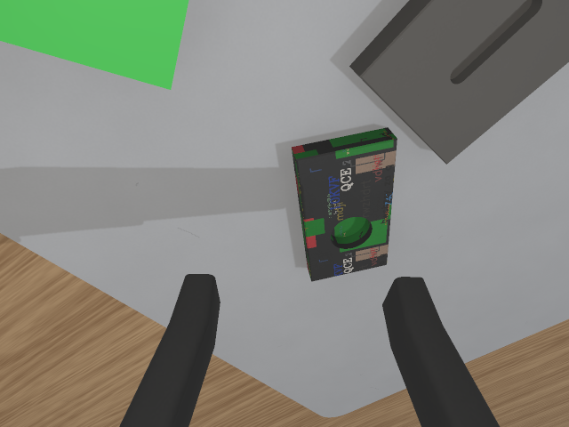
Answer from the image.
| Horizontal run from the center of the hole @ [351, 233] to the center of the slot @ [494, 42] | 8.6 cm |
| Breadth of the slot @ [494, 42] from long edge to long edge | 0.6 cm |
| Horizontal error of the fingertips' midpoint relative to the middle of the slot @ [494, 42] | 9.4 cm |
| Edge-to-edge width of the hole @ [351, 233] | 1.9 cm |
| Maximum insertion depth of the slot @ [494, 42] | 0.4 cm |
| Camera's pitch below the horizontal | 49° |
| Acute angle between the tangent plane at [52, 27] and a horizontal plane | 0° |
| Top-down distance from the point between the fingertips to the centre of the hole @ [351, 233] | 3.2 cm |
